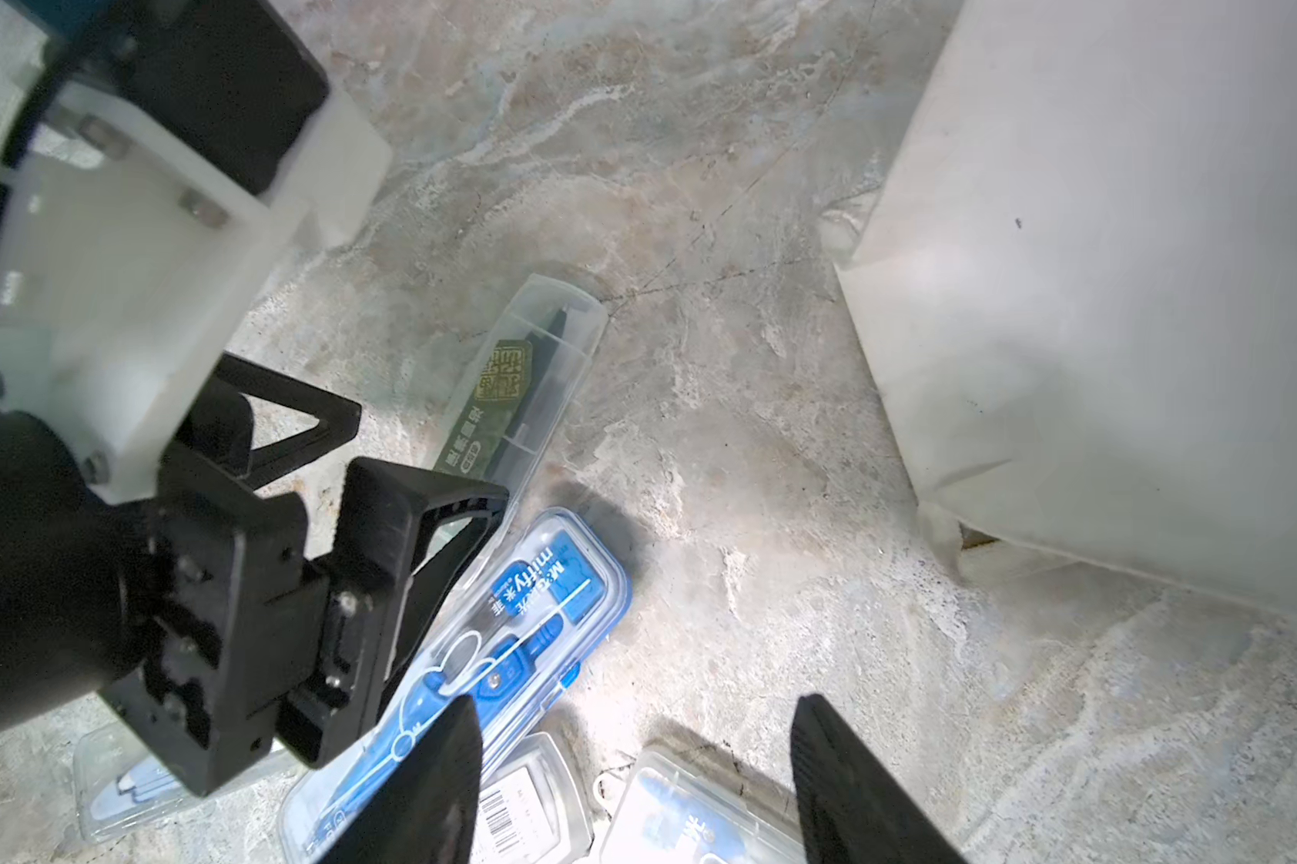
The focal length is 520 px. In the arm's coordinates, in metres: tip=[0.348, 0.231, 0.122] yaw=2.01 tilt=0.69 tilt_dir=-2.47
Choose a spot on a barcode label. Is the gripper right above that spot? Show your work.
Barcode label: pixel (514, 835)
Spot straight below the gripper: (682, 629)
Error right in the image ≈ -0.067 m
Error up in the image ≈ -0.075 m
Image right, in the arm's axes = (cos(yaw), sin(yaw)) = (cos(2.01), sin(2.01)) = (-0.425, 0.905)
Image up, in the arm's axes = (-sin(yaw), cos(yaw)) = (-0.905, -0.425)
Move = error right × image right + error up × image up = -0.067 × (-0.425, 0.905) + (-0.075) × (-0.905, -0.425) = (0.096, -0.029) m
New position = tip + move = (0.348, 0.231) + (0.096, -0.029) = (0.444, 0.202) m
Distance to move = √(0.096² + (-0.029)²) = 0.100 m
Lined up (within 0.02 m)? 0.100 ≥ 0.02, so no
